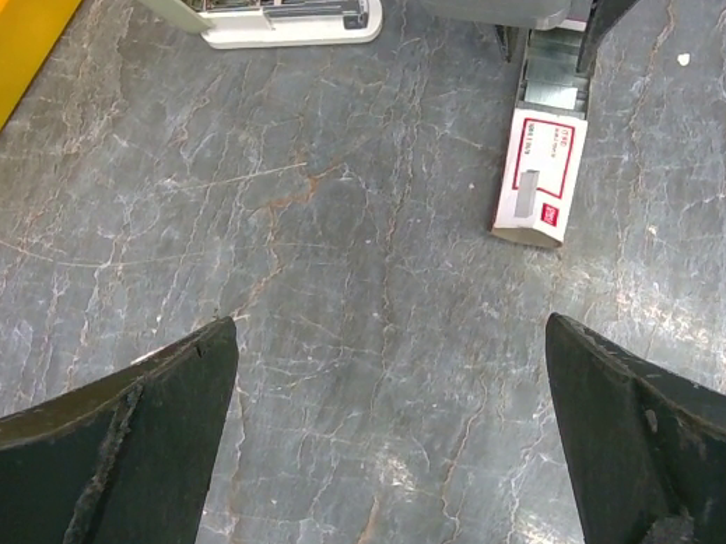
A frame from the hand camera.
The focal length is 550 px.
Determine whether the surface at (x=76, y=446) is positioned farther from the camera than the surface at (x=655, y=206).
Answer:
no
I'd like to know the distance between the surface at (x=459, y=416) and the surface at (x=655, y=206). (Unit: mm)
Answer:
150 mm
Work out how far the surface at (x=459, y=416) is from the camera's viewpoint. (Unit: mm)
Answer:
276 mm
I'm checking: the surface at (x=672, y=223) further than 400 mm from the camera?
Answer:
no
